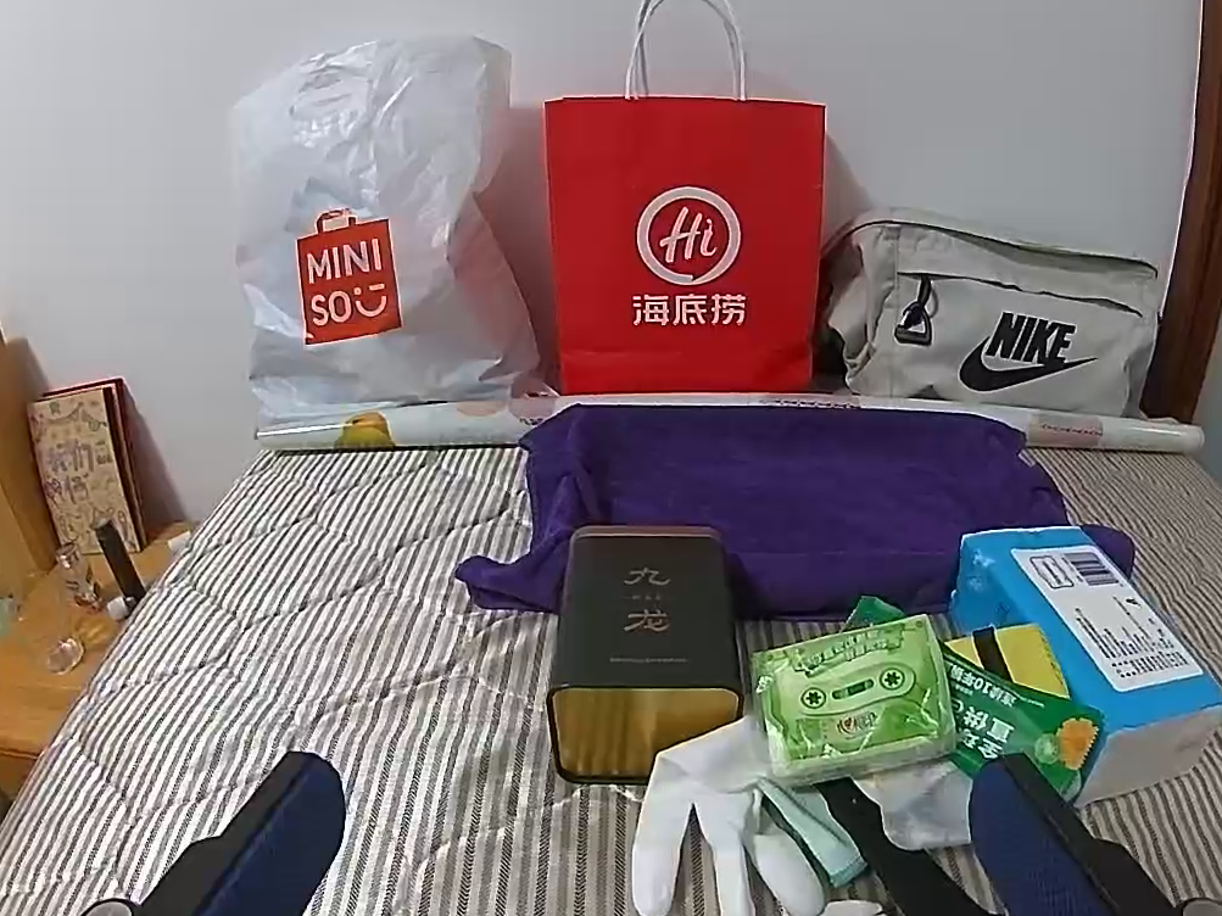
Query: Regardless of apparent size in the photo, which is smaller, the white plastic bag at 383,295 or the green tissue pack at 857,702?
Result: green tissue pack
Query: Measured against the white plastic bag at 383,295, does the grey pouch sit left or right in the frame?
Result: right
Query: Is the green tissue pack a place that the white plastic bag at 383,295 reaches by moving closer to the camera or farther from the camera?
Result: closer
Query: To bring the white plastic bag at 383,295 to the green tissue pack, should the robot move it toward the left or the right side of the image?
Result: right
